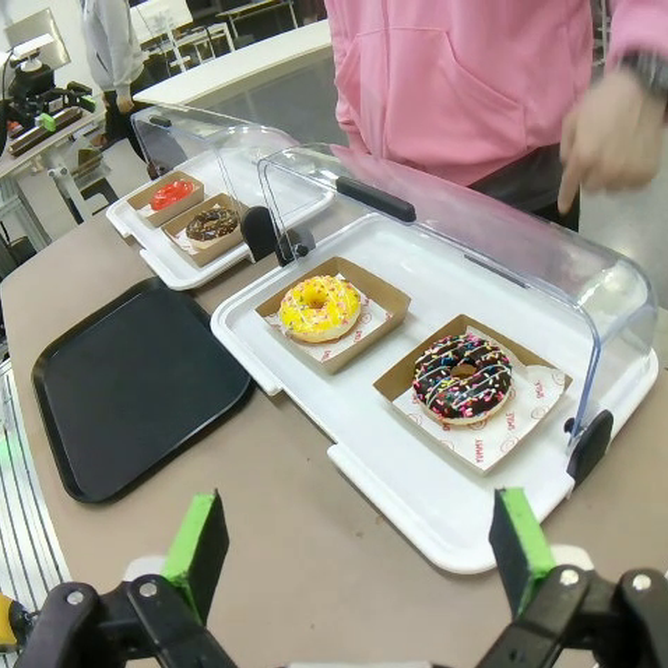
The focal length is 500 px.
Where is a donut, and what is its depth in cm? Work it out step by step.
Location: (464, 373)
Edge pixels: (414, 379), (512, 379)
Size in pixels = 512 − 414 = 98 px
Real size ≈ 9.0 cm
Distance = focal length × real size / size in pixels = 500 × 9.0 / 98 = 45.9 cm
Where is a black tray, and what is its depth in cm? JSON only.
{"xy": [140, 376], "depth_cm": 61.1}
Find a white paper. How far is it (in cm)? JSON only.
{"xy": [485, 440], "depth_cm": 43.3}
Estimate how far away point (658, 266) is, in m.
1.612
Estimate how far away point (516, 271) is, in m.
0.321
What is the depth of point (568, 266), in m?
0.322
